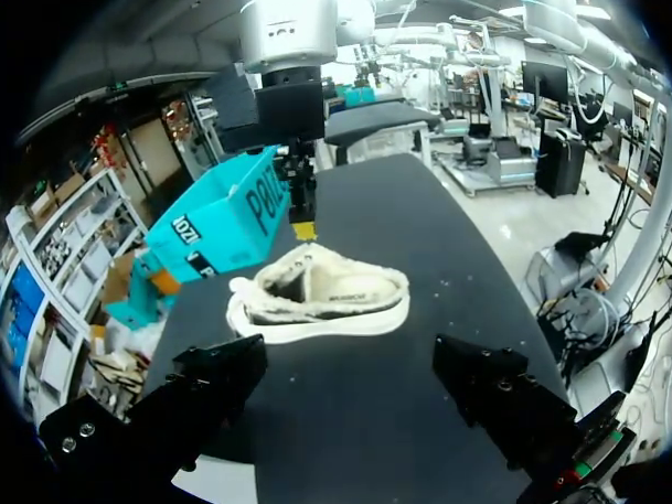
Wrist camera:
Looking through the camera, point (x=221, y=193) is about 739mm away.
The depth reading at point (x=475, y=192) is 1621mm.
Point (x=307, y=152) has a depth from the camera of 213mm.
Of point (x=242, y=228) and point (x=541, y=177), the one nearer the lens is point (x=242, y=228).
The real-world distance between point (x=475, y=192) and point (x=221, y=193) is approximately 1793mm.
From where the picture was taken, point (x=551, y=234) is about 1112mm away.
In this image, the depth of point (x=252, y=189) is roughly 450mm.
